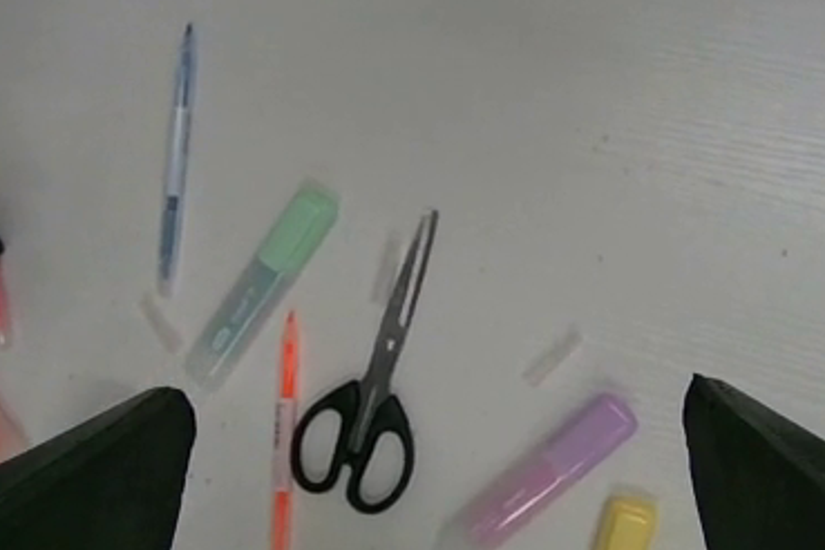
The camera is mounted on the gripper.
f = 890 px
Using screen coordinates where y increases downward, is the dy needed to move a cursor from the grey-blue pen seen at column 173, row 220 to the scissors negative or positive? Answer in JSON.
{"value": "positive"}
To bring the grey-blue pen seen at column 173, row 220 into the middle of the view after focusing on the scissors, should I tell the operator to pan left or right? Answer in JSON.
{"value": "left"}
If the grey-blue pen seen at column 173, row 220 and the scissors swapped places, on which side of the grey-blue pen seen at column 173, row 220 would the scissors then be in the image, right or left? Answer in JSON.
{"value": "left"}
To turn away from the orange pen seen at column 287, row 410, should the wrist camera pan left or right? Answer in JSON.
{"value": "right"}
